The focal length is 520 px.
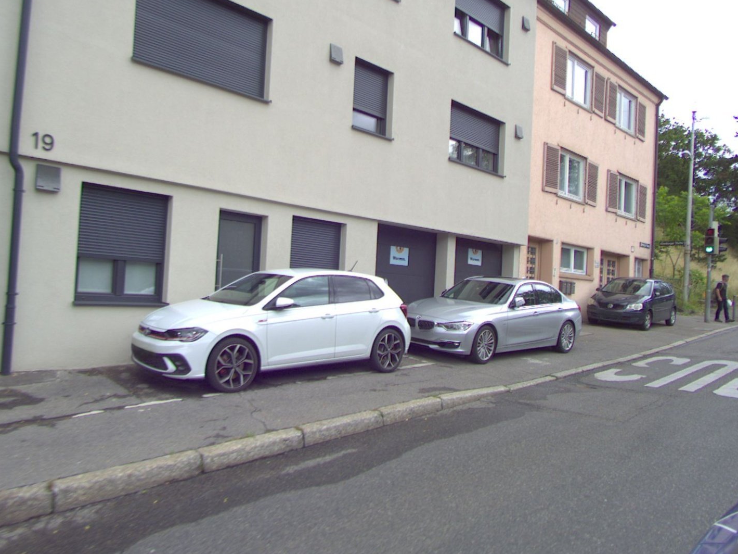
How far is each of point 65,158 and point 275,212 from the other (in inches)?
134

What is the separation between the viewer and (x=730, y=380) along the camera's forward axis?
8444mm

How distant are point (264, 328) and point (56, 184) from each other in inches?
129

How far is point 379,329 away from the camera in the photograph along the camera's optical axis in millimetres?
7484

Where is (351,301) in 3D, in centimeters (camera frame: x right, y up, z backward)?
(-28, -34, -776)

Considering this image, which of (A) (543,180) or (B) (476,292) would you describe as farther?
(A) (543,180)

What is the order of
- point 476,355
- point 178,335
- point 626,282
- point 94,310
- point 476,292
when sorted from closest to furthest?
point 178,335 → point 94,310 → point 476,355 → point 476,292 → point 626,282

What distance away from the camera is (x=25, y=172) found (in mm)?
6099

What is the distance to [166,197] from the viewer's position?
7402mm

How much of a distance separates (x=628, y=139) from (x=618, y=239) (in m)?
3.50

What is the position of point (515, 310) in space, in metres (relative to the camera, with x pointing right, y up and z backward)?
(2.58, -0.57, -9.53)

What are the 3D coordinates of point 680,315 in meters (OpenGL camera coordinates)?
(11.23, -1.35, -20.08)

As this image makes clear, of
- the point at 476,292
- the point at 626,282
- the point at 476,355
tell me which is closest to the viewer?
the point at 476,355

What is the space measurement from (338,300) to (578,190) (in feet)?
42.1

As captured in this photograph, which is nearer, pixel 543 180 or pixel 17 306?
pixel 17 306

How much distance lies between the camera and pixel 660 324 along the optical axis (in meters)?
17.2

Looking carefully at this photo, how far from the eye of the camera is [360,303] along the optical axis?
24.1 feet

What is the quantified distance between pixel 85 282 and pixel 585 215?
48.9 ft

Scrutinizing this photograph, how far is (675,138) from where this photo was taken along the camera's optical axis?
190 feet

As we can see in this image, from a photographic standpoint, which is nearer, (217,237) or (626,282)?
(217,237)

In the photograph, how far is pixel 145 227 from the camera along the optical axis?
732 cm

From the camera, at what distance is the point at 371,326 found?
7.38 meters

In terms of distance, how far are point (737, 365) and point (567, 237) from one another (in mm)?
6738
